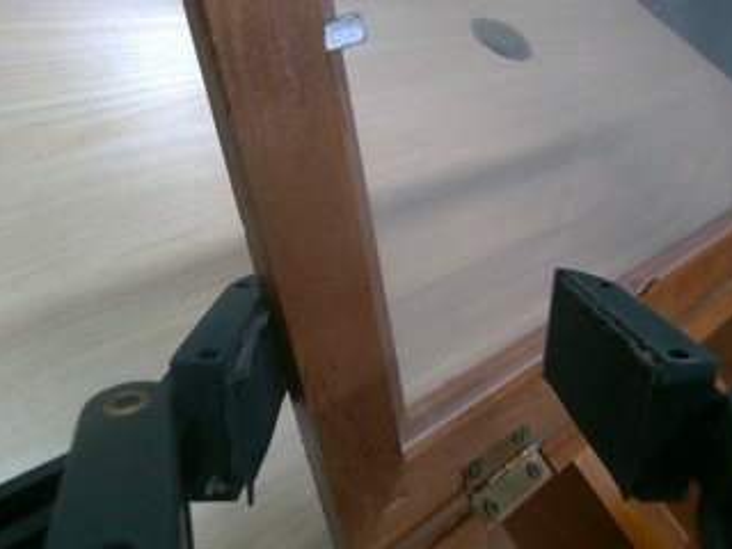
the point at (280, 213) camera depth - 7.3cm.
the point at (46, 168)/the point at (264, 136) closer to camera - The point at (264, 136).
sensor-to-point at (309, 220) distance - 7.6cm.
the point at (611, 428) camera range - 7.6cm.
